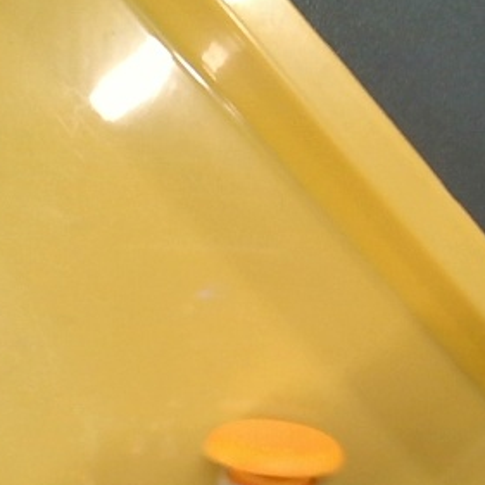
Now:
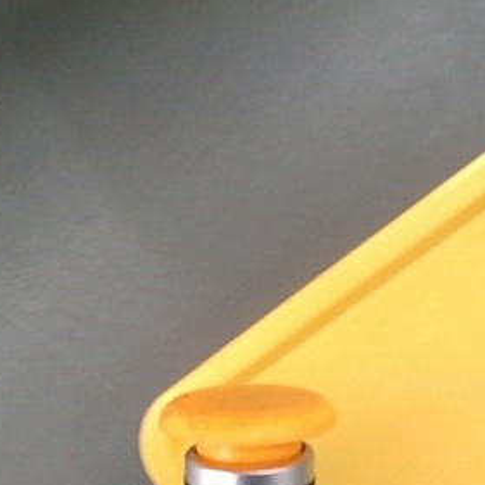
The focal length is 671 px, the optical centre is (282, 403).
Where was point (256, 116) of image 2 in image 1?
out of view
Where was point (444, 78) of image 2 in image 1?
out of view
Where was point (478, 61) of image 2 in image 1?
out of view
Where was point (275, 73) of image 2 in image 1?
out of view
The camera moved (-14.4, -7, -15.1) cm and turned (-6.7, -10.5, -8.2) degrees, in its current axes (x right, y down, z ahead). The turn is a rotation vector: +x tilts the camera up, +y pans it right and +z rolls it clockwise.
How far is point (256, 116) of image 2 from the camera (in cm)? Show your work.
Same point in image 1: out of view, so can't triangulate
Depth by eye ≈ 32.4 cm
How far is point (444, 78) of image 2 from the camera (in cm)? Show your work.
Same point in image 1: out of view, so can't triangulate
Depth by eye ≈ 31.0 cm
